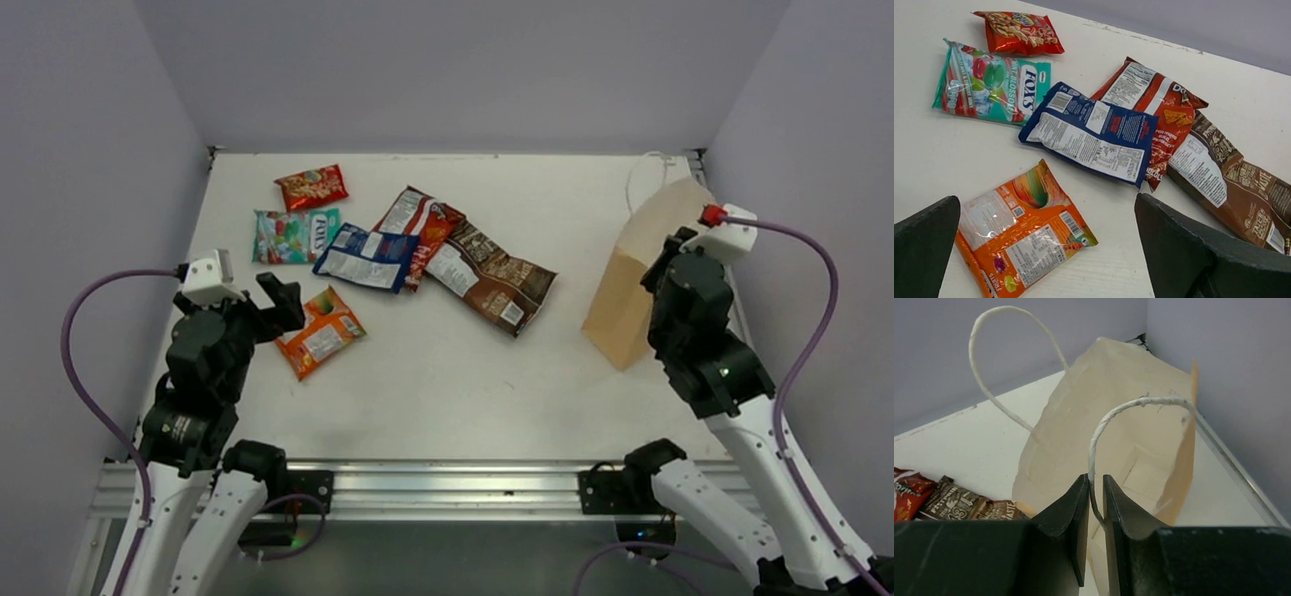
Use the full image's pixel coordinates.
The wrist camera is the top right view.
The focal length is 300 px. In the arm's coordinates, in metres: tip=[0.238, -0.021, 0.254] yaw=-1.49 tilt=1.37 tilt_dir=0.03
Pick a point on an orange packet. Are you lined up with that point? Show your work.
Orange packet: at (1022, 235)
Going straight down, the gripper lands at: (1007, 266)
Gap right in the image ≈ 0.015 m
Gap up in the image ≈ 0.034 m
Image right, in the arm's axes = (cos(yaw), sin(yaw)) = (cos(-1.49), sin(-1.49)) = (0.081, -0.997)
Image up, in the arm's axes = (-sin(yaw), cos(yaw)) = (0.997, 0.081)
Move = gap right * image right + gap up * image up = 0.015 * (0.081, -0.997) + 0.034 * (0.997, 0.081) = (0.035, -0.012) m
Target = tip + move = (0.238, -0.021) + (0.035, -0.012) = (0.273, -0.033) m
Distance to move = sqrt(0.035^2 + (-0.012)^2) = 0.037 m
Lined up (within 0.02 m)? 0.037 >= 0.02, so no
